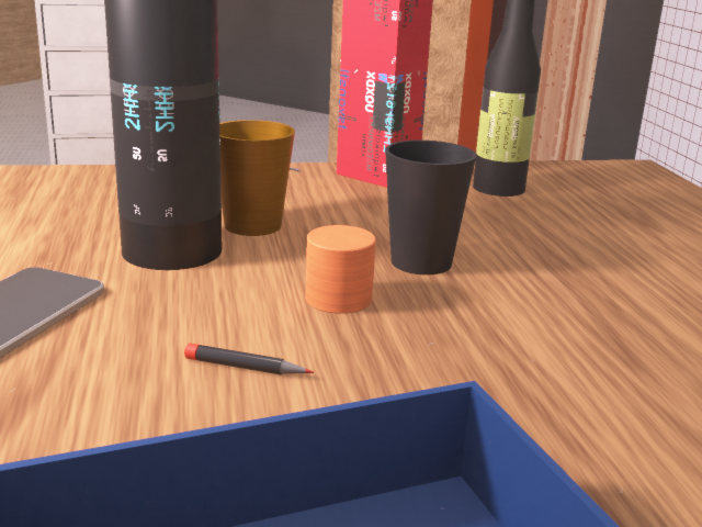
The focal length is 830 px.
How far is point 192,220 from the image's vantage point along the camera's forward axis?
0.697 m

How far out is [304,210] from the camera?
86.2 centimetres

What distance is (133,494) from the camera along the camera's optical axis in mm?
386

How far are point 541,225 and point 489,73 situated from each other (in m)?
0.179

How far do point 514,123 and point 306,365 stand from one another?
1.475 feet

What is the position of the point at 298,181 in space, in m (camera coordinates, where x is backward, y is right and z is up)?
(-0.951, -0.060, 0.093)

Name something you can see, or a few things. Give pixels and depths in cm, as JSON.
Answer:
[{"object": "cylinder", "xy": [340, 268], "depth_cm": 62.9}, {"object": "pen", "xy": [241, 359], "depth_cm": 55.6}, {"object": "cup", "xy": [255, 175], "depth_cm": 75.7}]

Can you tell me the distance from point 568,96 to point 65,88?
154.9cm

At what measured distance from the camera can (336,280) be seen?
0.633 m

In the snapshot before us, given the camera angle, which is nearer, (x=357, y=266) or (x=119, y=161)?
(x=357, y=266)

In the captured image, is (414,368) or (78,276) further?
(78,276)

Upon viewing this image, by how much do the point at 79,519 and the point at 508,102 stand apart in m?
0.658

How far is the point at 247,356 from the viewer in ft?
1.827

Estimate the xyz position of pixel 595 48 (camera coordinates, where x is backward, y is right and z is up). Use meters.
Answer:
(-2.564, 0.751, 0.660)

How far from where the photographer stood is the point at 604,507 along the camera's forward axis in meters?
0.445

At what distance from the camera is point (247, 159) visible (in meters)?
0.749

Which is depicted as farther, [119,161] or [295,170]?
[295,170]

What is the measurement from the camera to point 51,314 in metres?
0.604
